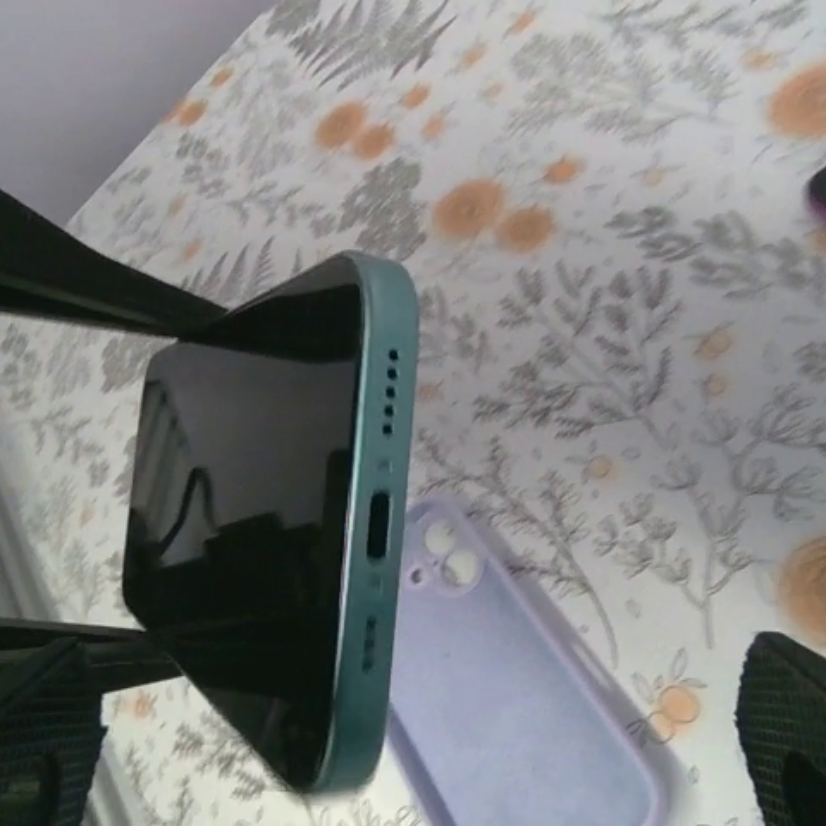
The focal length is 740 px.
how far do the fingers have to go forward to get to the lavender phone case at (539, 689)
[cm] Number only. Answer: 13.0
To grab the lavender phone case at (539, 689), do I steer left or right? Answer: right
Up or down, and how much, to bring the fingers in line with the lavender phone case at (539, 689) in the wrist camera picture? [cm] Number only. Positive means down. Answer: 13.2
